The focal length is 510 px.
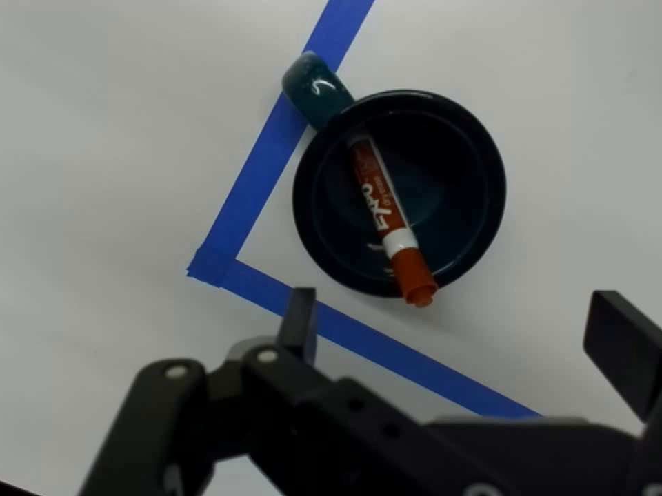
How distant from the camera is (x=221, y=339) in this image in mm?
368

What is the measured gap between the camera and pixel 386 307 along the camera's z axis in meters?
0.36

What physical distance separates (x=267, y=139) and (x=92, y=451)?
279 millimetres

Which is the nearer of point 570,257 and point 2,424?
point 570,257

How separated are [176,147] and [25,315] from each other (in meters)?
0.17

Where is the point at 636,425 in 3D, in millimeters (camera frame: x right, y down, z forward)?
(235, 137, 379)

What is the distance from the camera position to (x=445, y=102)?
229 millimetres

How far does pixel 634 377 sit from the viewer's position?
0.423 ft

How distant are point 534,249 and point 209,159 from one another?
225mm

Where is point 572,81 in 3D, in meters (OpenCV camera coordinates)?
(0.151, -0.104, 0.309)

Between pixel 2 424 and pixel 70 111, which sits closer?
pixel 70 111

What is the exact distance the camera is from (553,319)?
35.6cm

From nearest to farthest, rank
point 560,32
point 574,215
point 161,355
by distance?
point 560,32
point 574,215
point 161,355

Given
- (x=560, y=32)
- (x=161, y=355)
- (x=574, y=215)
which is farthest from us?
(x=161, y=355)

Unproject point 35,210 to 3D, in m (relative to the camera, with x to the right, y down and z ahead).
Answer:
(-0.194, -0.025, 0.343)

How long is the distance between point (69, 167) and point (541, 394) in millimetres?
366

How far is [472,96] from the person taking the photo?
0.31 metres

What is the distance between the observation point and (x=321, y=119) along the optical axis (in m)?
0.24

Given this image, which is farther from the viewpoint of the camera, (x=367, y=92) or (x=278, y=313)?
(x=278, y=313)

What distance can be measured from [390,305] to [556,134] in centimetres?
15.7

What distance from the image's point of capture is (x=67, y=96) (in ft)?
1.05

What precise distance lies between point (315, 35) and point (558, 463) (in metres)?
0.28

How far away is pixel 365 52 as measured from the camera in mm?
307
